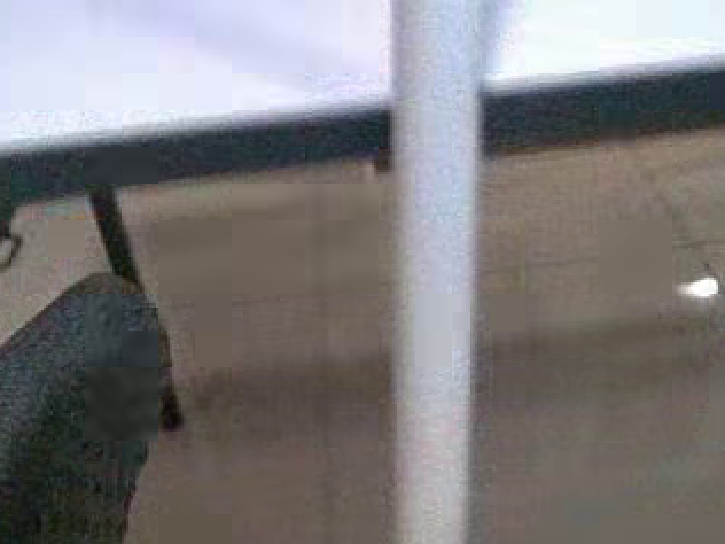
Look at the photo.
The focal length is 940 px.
(1) Judging from the image, how far is the surface at (19, 460) from the surface at (145, 377), in m?
Solution: 0.027
(2) Could you tell me how far apart the surface at (138, 24) and the surface at (510, 102) really are, in m?
Solution: 0.141
(3) What's the depth to the surface at (510, 102), in m?
Solution: 0.238
(4) I want the one farther from the camera, the surface at (138, 24) or the surface at (354, 145).
Solution: surface at (138, 24)
(5) How far away from the viewer does the surface at (19, 460) sit, in m?
Solution: 0.068
